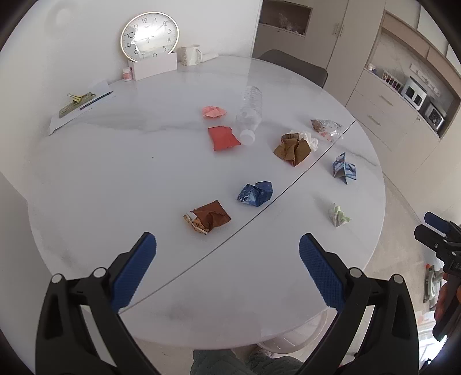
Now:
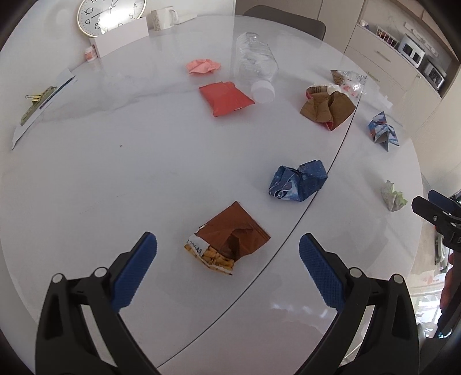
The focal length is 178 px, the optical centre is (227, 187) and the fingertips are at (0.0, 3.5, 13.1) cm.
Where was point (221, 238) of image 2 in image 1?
[204, 214]
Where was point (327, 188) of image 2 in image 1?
[279, 202]
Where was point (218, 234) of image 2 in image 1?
[203, 212]
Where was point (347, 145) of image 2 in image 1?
[306, 177]
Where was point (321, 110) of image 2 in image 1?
[289, 151]
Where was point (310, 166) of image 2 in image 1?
[262, 184]
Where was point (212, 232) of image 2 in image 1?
[200, 211]
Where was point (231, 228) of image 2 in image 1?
[211, 210]
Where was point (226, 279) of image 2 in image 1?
[202, 237]
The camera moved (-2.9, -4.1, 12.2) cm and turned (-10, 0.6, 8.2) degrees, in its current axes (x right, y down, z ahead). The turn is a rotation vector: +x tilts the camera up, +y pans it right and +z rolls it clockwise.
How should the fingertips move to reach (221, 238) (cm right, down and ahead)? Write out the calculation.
In image 1: (204, 214)
Lens distortion: small
Corrected for the turn = (204, 214) rotated by (10, -0.6, -8.2) degrees = (204, 186)
Shift in y = 186 - 238 = -52 px
Pixels from centre = 186 - 187 = -1 px
Depth = (focal length * move down - pixels from centre * move ahead) / shift = (178 * (-4.1) - (-1) * 12.2) / (-52) = (-729.8 - (-12.2)) / (-52) = -717.6 / (-52) = 13.8 cm
Right of the camera = (x - centre x) * depth / focal length = (221 - 227) * 13.8 / 178 = -0.5 cm
Down from the camera = (y - centre y) * depth / focal length = (238 - 187) * 13.8 / 178 = 4.0 cm
From the fingertips = (right, down, depth) - fingertips = (-0.5, 4.0, 13.8) - (0.0, 3.5, 13.1) = (-0.5, 0.5, 0.7) cm
Between the fingers? maybe
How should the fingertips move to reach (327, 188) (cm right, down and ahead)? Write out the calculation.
In image 1: (279, 202)
Lens distortion: too large to triangulate
Depth ~ 18.6 cm
Right of the camera ~ 11.8 cm
Down from the camera ~ 0.0 cm
From the fingertips = (right, down, depth) - fingertips = (11.8, 0.0, 18.6) - (0.0, 3.5, 13.1) = (11.8, -3.5, 5.5) cm
Between the fingers? no
